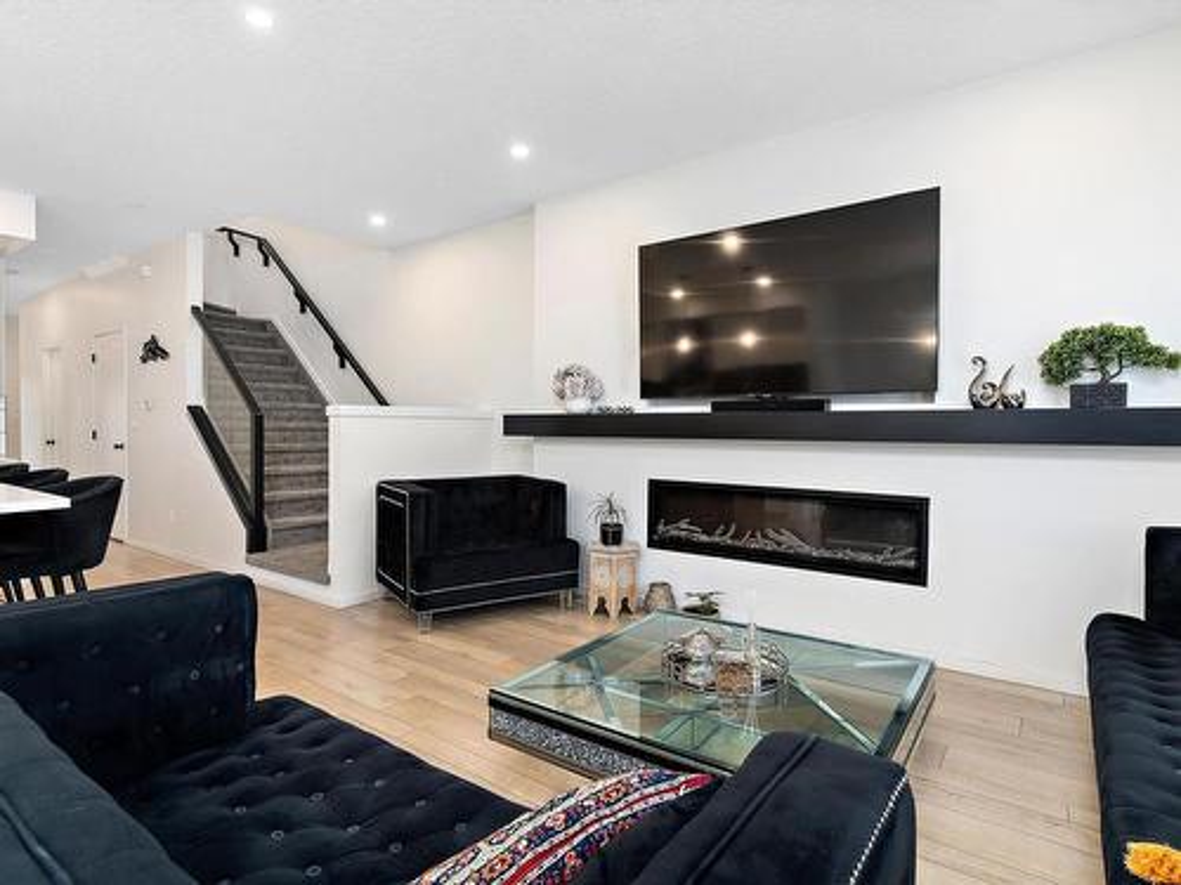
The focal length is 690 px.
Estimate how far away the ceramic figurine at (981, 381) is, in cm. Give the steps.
Opposite edges: (981, 355), (980, 409)
Real size ≈ 25.2 cm
Apparent size = √((981 − 980)² + (409 − 355)²) = 54 px
Distance from the camera = focal length × real size / apparent size = 690 × 25.2 / 54 = 322.0 cm
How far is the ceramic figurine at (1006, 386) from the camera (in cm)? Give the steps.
Opposite edges: (1011, 364), (1012, 409)
Real size ≈ 20.5 cm
Apparent size = √((1012 − 1011)² + (409 − 364)²) = 45 px
Distance from the camera = focal length × real size / apparent size = 690 × 20.5 / 45 = 314.3 cm
